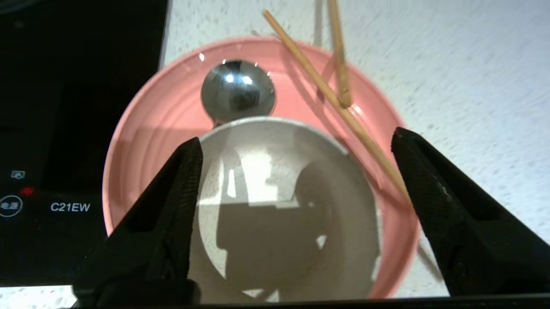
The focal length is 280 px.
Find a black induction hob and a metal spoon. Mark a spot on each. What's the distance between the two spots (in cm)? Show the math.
Black induction hob: at (80, 46), depth ≈ 20.1 cm
Metal spoon: at (237, 92), depth ≈ 19.0 cm
Offset in the image plane ≈ 12.2 cm
Depth offset = 20.1 - 19.0 = 1.1 cm
Total distance = √(offset in the image plane² + depth offset²) = √(12.2² + 1.1²) = 12.2 cm
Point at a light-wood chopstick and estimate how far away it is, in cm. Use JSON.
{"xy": [373, 148], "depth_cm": 19.0}
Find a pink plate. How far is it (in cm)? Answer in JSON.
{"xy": [165, 118], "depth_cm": 19.0}
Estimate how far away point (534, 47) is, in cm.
28.6
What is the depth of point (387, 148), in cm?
20.7
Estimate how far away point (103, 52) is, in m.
0.203
